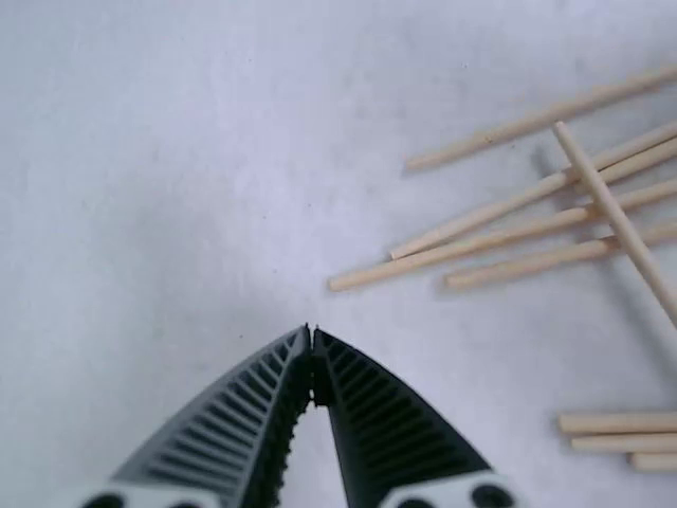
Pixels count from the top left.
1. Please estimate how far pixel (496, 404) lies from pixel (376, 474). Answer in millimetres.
89
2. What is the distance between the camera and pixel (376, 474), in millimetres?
82
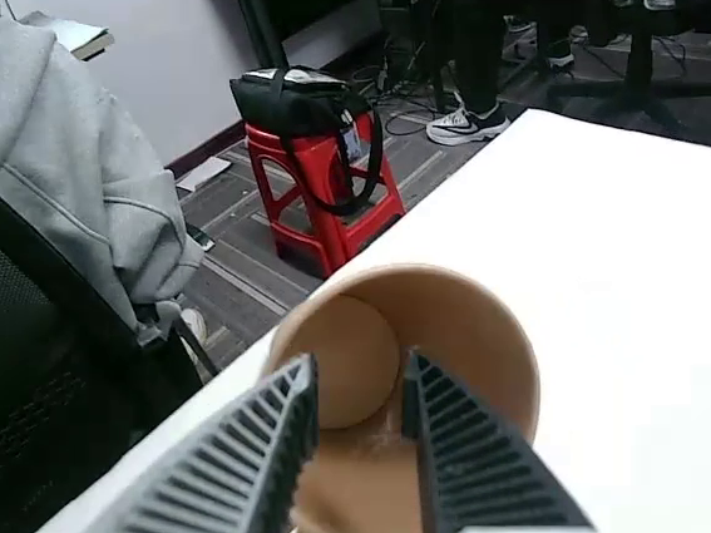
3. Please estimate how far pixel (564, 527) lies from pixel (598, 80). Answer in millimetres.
2147
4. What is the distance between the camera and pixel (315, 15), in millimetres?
2230
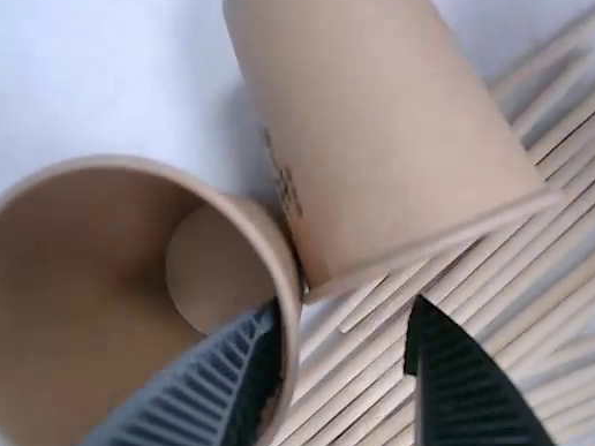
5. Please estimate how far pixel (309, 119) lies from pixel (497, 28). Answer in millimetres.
87
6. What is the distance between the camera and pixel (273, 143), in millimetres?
142
